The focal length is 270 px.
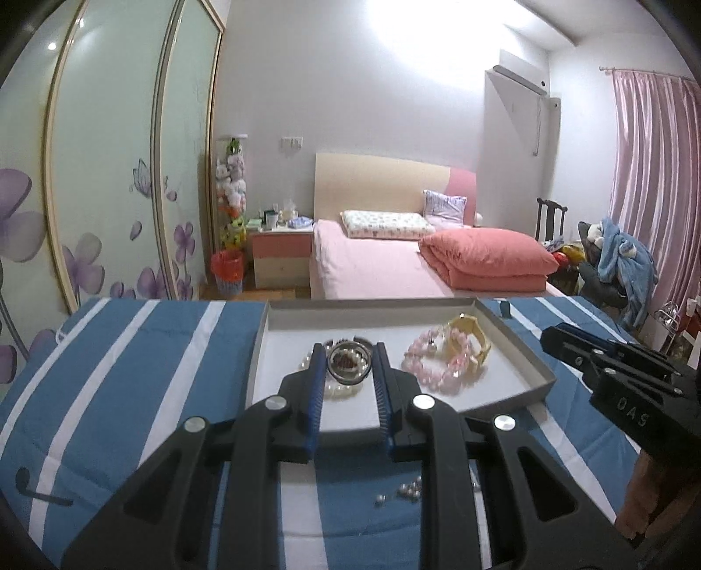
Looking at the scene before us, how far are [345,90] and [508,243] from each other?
172.2 centimetres

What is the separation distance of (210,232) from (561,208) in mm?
3332

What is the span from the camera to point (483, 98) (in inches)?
75.74

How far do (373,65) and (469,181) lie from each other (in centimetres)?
136.7

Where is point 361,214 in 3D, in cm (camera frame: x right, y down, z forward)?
(8.8, -54.7, 201.3)

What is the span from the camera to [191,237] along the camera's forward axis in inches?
65.22

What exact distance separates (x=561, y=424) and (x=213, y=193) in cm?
232.3

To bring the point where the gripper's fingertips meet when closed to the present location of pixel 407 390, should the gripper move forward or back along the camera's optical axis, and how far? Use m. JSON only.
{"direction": "back", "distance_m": 0.043}

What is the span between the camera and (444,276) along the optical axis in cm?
132.2

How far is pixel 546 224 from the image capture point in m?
2.097

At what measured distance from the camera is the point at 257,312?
38.5cm

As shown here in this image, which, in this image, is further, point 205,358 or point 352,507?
point 205,358

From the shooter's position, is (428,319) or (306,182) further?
(306,182)

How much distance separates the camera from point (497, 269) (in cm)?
116.1

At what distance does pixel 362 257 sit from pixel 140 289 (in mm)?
1215

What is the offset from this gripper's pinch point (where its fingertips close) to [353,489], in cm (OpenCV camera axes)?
(0.3, 12.3, 3.4)

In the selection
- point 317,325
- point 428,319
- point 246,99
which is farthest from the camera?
point 246,99

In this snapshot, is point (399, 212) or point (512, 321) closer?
point (512, 321)

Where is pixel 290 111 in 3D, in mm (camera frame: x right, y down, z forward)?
(-476, -1398, 1793)

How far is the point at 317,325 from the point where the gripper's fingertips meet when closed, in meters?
0.237

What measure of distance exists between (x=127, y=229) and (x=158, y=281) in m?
0.407

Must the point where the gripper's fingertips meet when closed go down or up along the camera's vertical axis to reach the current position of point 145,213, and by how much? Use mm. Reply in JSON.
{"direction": "up", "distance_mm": 407}

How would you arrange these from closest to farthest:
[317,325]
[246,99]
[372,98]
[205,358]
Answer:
[205,358]
[317,325]
[246,99]
[372,98]

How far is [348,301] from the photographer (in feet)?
1.226

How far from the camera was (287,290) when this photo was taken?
2.023 meters

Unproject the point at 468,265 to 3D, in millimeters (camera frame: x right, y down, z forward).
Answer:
(549, -95, 1157)

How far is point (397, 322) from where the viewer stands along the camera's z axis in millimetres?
382
